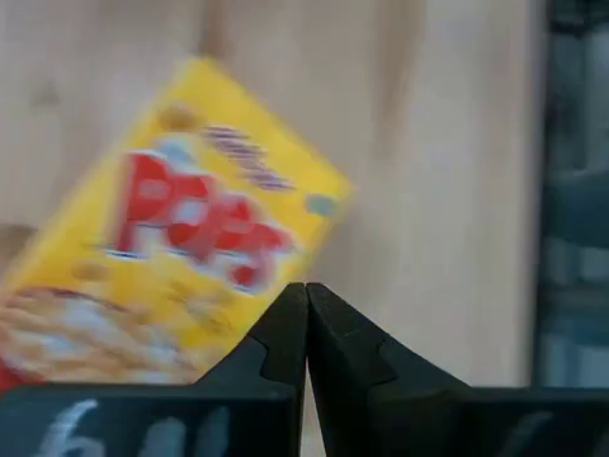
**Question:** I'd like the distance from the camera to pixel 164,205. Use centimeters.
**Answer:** The range from the camera to pixel 164,205 is 16.6 cm.

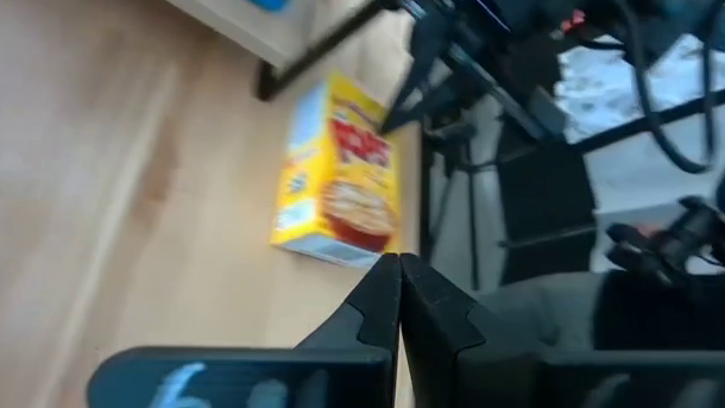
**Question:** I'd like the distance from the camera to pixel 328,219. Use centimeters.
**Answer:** The range from the camera to pixel 328,219 is 22.9 cm.

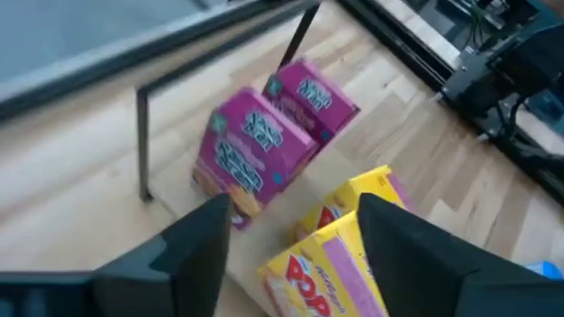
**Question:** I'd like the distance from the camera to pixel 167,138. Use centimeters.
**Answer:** The range from the camera to pixel 167,138 is 38.6 cm.

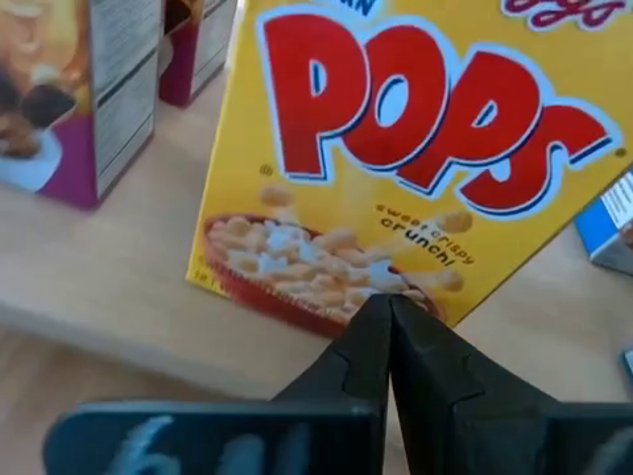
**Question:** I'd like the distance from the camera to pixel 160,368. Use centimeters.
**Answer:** The range from the camera to pixel 160,368 is 12.1 cm.

